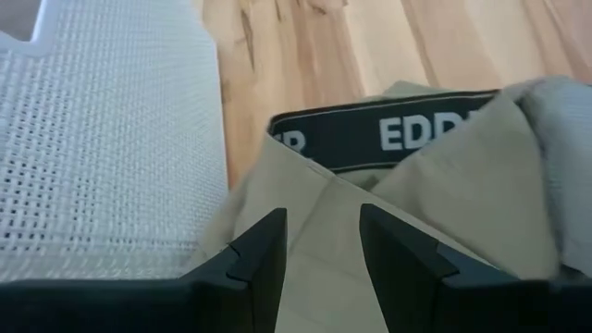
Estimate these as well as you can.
Prompt: Poking the beige garment near x=444, y=213 so it moves away from the image's vertical centre line: left or right side?
A. left B. right
Response: A

Prompt: Measuring the dark elastic waistband near x=407, y=134's sideways offset from the gripper along the camera's right-to-left axis, is it positive or negative?
A. negative B. positive
Response: A

